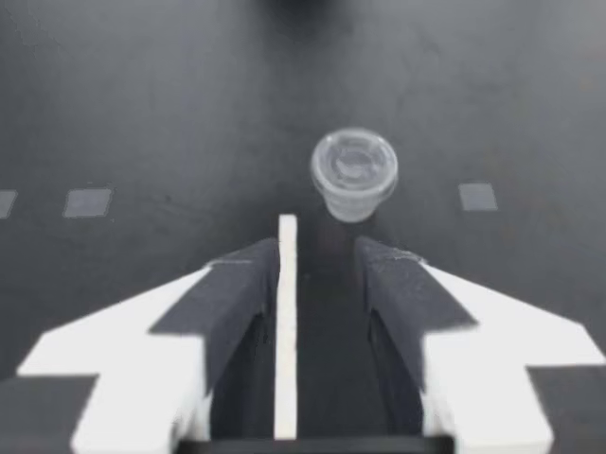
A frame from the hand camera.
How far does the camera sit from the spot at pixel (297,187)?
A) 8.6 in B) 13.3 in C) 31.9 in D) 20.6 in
B
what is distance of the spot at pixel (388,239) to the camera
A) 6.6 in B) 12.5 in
B
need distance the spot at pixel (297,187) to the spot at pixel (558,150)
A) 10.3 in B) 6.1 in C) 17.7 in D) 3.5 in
B
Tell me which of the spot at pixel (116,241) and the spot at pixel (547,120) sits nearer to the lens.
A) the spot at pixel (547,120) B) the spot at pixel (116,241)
B
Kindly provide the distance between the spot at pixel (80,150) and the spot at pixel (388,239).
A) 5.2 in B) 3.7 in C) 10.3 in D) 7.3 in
D
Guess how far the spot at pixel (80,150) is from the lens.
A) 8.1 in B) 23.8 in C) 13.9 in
C
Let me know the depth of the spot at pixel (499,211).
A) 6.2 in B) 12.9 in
B
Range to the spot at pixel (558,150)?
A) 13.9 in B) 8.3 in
A
